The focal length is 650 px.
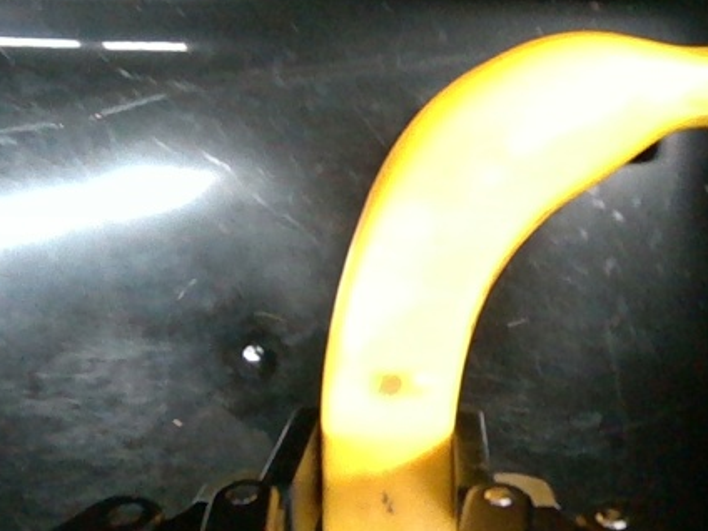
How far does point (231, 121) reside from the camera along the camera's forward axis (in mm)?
189

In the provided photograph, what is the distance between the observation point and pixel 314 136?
187 mm

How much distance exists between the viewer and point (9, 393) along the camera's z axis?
20.3 cm

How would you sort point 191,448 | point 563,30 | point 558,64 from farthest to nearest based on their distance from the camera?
point 191,448 → point 563,30 → point 558,64

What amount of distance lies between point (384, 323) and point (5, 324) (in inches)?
4.84

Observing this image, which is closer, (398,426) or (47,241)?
(398,426)

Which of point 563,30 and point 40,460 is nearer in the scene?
point 563,30

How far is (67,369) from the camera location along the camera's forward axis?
201 mm

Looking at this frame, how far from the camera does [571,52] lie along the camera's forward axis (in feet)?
0.433

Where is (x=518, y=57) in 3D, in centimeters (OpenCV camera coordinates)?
(3.6, -4.5, 13.6)

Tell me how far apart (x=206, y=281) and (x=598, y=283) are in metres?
0.115

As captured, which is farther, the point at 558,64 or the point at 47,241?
the point at 47,241

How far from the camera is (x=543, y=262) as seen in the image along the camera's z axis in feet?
0.608

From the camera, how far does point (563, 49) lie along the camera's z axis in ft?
0.437

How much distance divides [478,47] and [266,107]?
0.063 metres

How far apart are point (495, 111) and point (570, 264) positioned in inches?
2.74

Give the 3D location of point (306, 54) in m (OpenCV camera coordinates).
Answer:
(-0.013, -0.061, 0.185)

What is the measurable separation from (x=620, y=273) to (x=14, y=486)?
18.9 cm

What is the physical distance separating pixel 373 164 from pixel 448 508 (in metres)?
0.094

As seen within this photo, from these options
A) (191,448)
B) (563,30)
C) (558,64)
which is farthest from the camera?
(191,448)

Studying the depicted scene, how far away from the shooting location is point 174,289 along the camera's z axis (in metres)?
0.195

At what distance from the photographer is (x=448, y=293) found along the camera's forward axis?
0.139 meters

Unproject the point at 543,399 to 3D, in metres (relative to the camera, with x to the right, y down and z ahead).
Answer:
(0.056, 0.040, 0.190)
